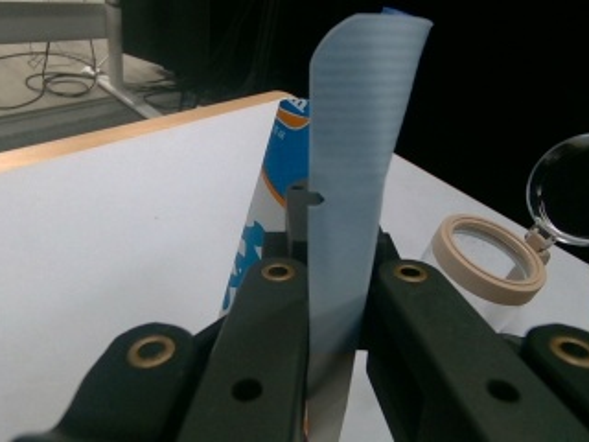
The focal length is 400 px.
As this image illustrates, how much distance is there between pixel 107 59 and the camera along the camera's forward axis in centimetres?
197.8

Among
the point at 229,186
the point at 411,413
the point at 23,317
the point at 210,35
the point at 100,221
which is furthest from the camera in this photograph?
the point at 210,35

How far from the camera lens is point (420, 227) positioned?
18.01 inches

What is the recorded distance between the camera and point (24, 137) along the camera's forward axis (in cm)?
145.6

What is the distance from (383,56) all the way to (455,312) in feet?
0.145

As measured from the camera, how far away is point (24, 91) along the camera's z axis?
1699 millimetres

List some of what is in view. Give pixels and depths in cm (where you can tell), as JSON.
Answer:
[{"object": "ring", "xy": [488, 269]}, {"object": "bag", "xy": [359, 166], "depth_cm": 7.2}]

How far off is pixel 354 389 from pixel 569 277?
1.073ft

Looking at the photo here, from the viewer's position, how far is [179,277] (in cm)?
32.2

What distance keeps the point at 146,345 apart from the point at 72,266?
284mm

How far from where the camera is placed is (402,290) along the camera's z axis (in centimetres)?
7.2

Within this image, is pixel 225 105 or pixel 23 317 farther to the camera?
pixel 225 105

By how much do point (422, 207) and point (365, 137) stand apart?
0.448m

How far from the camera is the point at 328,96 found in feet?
0.225

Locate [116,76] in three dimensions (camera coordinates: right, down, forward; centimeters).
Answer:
(-83.0, -67.7, 185.9)

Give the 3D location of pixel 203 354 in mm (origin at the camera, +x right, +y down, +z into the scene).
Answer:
(-15, 22, 64)

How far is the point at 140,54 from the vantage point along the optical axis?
193.3 cm

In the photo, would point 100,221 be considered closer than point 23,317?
No
